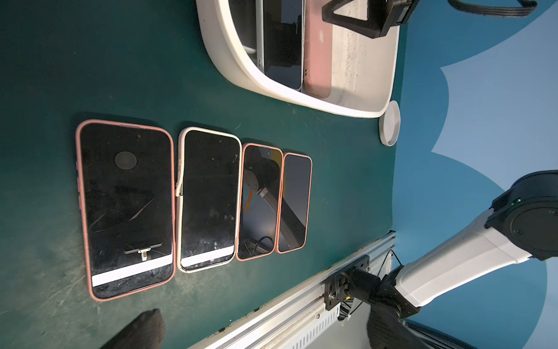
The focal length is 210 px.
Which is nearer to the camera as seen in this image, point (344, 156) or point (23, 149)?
point (23, 149)

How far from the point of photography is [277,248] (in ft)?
1.111

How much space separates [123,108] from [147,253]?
13.0cm

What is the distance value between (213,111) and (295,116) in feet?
0.465

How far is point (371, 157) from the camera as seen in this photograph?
1.813 ft

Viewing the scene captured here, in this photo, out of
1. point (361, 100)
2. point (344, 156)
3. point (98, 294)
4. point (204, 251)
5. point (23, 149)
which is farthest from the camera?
point (344, 156)

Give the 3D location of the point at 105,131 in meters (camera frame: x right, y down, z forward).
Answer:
(-0.147, -0.034, 0.175)

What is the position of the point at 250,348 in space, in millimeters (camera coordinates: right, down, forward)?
(-45, 252, 317)

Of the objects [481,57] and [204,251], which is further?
[481,57]

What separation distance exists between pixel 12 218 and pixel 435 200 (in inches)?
32.17

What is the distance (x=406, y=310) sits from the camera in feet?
1.292

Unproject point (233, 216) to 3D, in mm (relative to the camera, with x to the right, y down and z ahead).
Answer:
(-59, 51, 273)

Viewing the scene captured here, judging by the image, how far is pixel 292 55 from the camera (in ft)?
0.962

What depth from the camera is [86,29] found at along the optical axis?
16.7cm

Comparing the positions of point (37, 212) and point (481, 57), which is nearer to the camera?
point (37, 212)

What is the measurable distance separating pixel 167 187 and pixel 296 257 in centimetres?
25.5

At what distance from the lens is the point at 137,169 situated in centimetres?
19.3

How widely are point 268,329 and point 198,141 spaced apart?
0.300 m

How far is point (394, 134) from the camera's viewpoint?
61.7cm

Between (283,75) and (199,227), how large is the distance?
0.208m

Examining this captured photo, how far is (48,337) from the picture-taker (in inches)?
6.23

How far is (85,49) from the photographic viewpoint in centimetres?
16.7

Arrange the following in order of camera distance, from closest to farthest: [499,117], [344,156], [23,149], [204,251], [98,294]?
[23,149], [98,294], [204,251], [344,156], [499,117]
